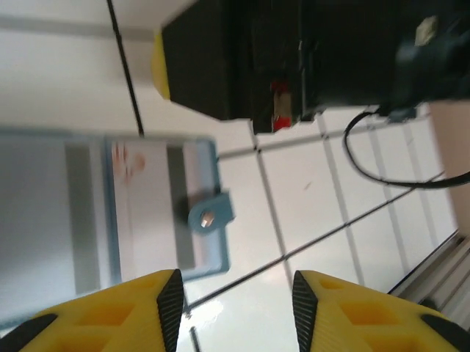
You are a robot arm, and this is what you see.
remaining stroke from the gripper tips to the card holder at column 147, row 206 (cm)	9.2
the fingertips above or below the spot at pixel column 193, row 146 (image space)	below
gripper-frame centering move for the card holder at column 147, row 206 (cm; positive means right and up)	[-5.8, -2.9]
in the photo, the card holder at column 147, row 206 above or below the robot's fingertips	above
